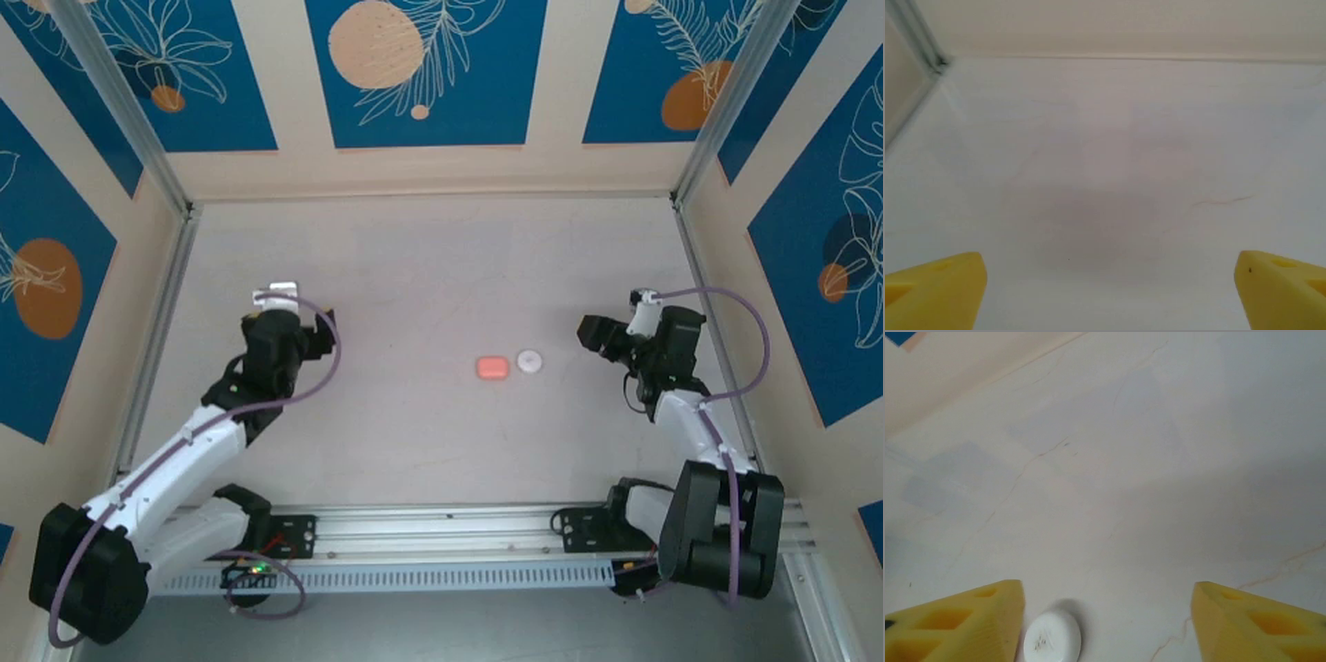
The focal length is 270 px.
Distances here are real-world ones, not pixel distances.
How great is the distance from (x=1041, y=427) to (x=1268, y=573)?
0.316 metres

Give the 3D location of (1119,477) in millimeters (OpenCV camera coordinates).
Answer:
(15, -19, 266)

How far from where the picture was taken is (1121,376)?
33.6 cm

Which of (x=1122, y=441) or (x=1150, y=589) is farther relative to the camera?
(x=1122, y=441)

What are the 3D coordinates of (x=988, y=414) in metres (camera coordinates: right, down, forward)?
(-0.209, -0.148, 0.484)

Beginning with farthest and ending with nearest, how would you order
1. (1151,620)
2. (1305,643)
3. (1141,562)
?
1. (1141,562)
2. (1151,620)
3. (1305,643)

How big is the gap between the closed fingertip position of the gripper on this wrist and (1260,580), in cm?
12.6

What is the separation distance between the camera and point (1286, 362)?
23.0cm

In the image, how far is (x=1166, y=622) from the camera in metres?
0.187

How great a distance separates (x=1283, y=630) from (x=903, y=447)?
80.2 centimetres

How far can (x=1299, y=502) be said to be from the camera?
0.586ft

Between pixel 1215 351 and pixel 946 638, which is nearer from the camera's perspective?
pixel 946 638

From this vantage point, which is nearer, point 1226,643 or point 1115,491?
point 1226,643

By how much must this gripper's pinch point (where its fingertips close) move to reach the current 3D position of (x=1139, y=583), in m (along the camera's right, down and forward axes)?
(0.026, 0.034, 0.115)

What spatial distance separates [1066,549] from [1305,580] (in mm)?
185

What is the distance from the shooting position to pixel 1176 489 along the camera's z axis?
0.229 metres

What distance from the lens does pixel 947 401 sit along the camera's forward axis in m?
0.633

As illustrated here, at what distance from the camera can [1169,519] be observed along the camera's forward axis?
22.0 centimetres

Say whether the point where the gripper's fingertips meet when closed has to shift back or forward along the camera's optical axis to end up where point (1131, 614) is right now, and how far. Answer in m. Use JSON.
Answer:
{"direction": "forward", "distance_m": 0.107}

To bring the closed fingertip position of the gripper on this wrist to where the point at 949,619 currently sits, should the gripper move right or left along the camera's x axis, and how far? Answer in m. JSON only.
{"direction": "left", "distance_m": 0.043}

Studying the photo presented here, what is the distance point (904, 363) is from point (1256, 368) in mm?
650

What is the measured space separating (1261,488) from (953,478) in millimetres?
436

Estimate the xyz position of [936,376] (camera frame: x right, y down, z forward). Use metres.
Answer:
(-0.359, -0.260, 0.575)

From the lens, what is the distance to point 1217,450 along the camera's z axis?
22.5 cm

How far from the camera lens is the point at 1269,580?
6.61 inches

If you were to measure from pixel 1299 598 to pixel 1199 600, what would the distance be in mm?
113

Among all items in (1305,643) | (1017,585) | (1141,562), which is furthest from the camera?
(1141,562)
